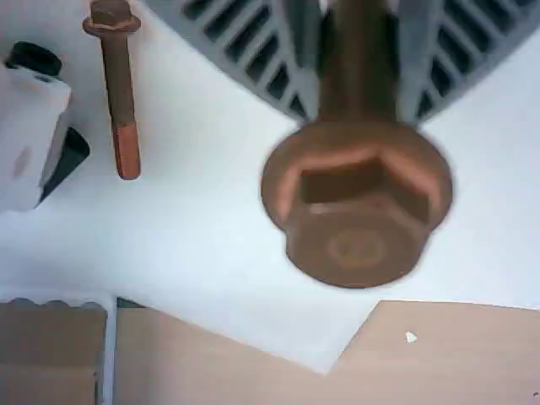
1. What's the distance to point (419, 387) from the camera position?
24.2 cm
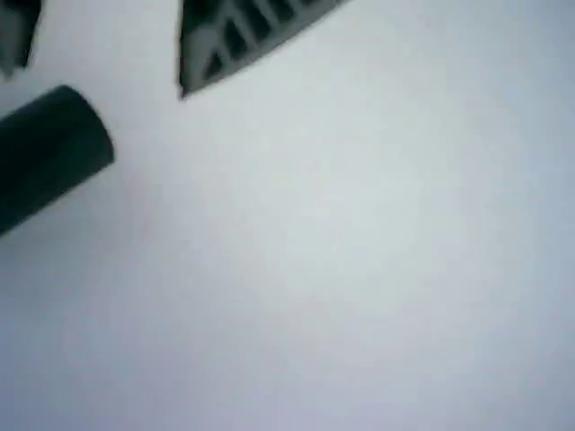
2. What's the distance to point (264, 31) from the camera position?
7.2 cm
